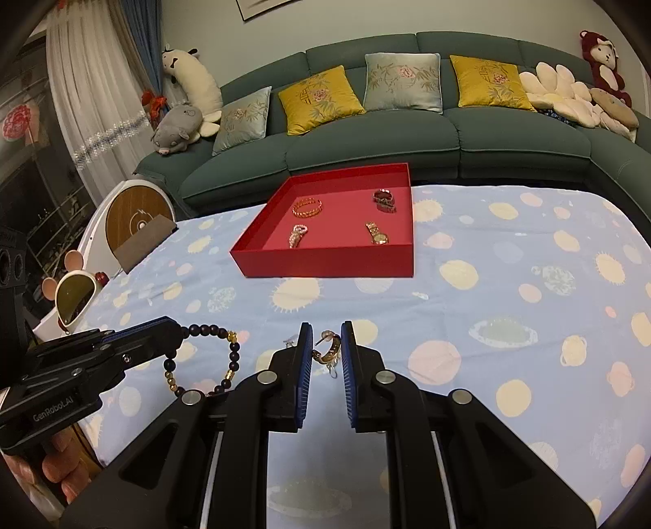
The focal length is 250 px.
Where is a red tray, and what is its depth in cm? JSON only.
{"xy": [337, 247], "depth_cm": 27.4}
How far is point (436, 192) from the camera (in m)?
0.397
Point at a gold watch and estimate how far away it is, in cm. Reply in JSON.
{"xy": [376, 232], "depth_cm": 35.2}
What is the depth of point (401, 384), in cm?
7.2
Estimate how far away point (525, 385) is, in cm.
14.4
